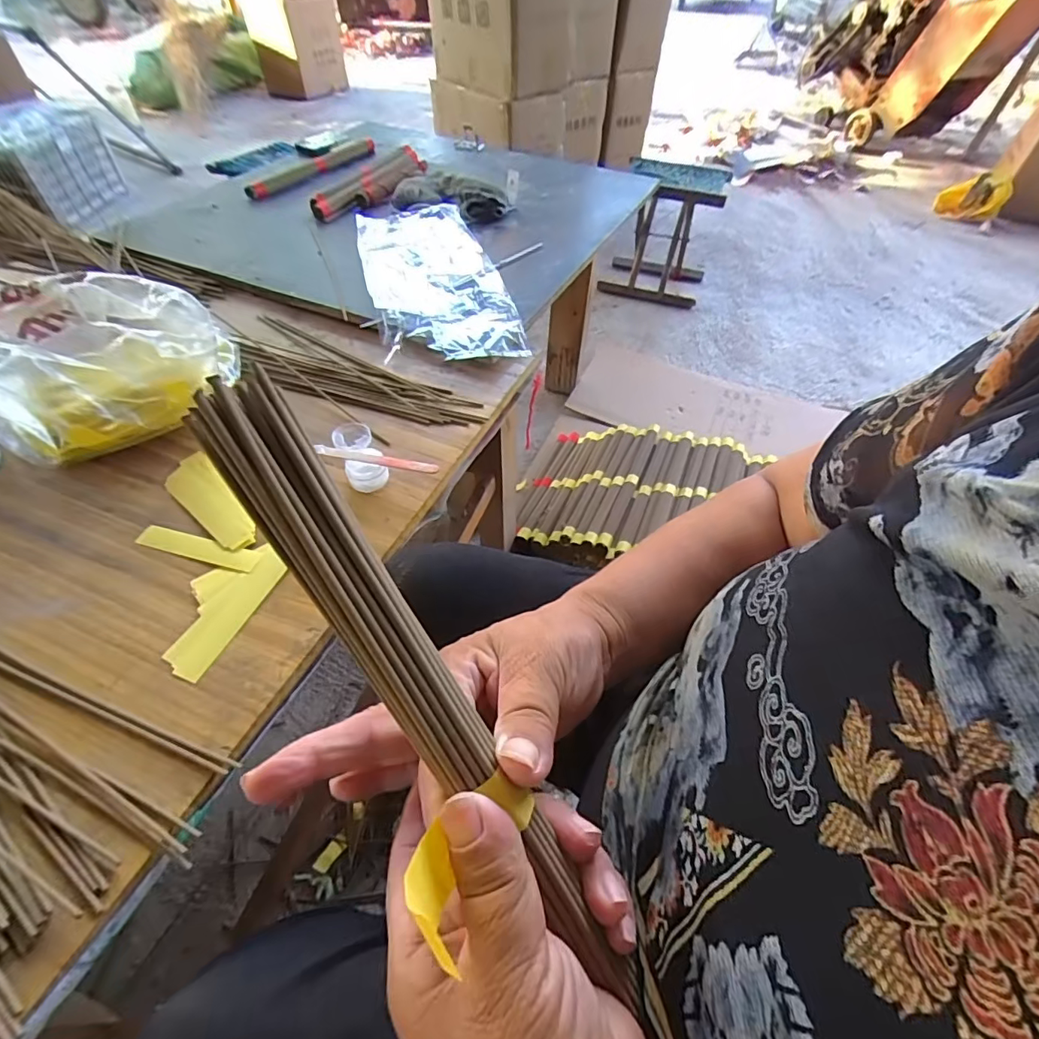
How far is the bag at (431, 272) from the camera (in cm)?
69.3
